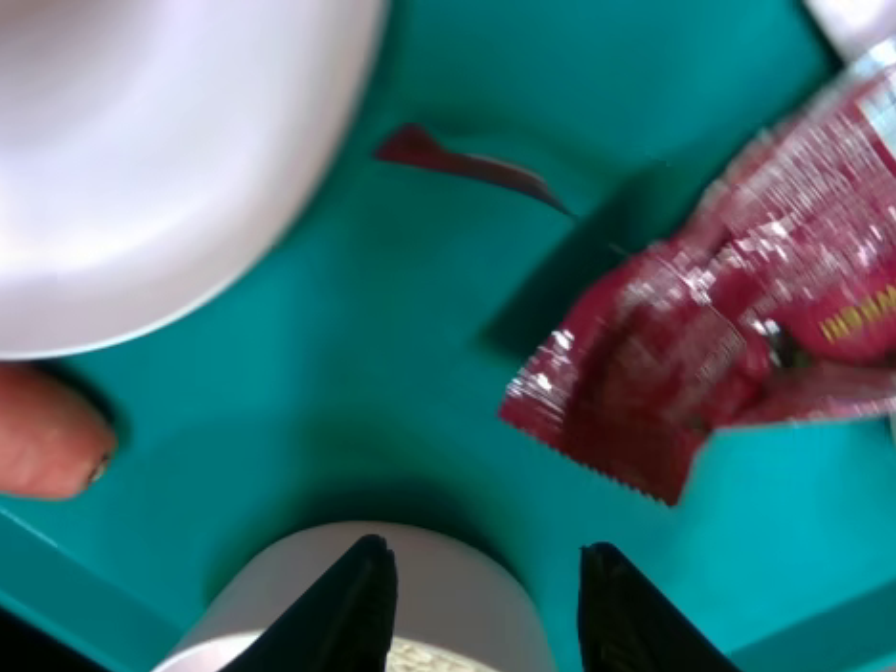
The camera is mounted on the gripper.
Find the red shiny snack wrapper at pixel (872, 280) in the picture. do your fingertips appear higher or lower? lower
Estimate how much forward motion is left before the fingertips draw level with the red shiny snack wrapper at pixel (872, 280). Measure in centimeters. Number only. 4.8
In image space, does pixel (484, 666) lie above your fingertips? no
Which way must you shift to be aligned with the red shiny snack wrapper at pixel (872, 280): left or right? right
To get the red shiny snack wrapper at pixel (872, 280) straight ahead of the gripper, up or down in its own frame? up
